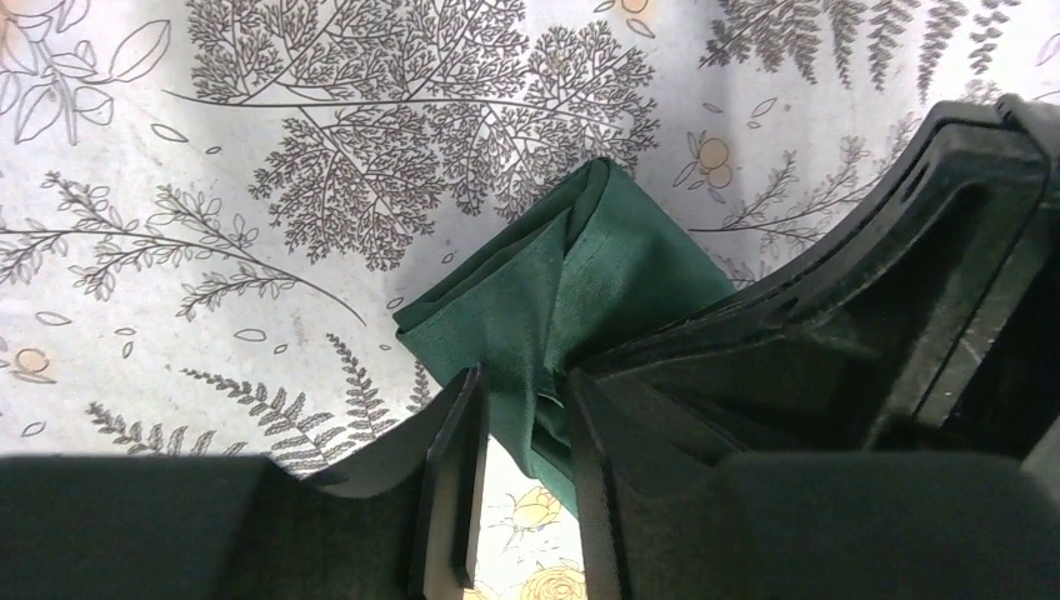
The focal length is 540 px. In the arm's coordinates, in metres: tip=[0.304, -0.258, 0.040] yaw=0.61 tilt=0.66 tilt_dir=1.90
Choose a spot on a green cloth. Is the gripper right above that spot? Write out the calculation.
Green cloth: at (590, 274)
Where the gripper would land: (524, 373)
Gap right in the picture ~ 0.019 m
Gap up in the picture ~ 0.026 m
Picture right, in the arm's axes = (cos(yaw), sin(yaw)) = (cos(0.61), sin(0.61)) = (0.820, 0.573)
Picture up, in the arm's axes = (-sin(yaw), cos(yaw)) = (-0.573, 0.820)
Move = gap right * picture right + gap up * picture up = 0.019 * (0.820, 0.573) + 0.026 * (-0.573, 0.820) = (0.001, 0.032) m
Target = tip + move = (0.304, -0.258) + (0.001, 0.032) = (0.305, -0.226) m
Length of the move = sqrt(0.001**2 + 0.032**2) = 0.032 m
Lined up (within 0.02 m)? 0.032 >= 0.02, so no
